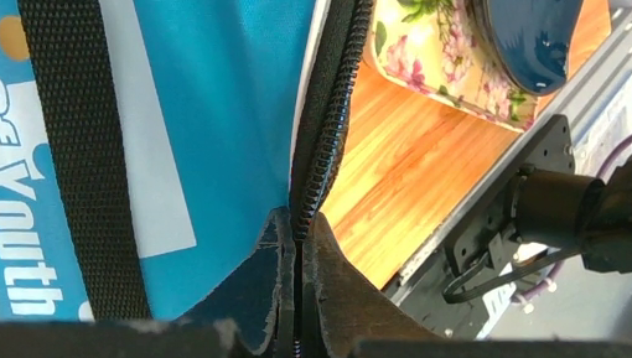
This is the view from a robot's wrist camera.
camera to point (557, 108) distance pls
Reply in plain English.
Roughly 20.1 inches.
Which object lies further away from the lens, point (62, 221) or point (620, 36)? Reply in plain English.
The farther one is point (620, 36).
I want to know how far point (438, 325) is from point (604, 63). Reply in plain English.
~13.8 inches
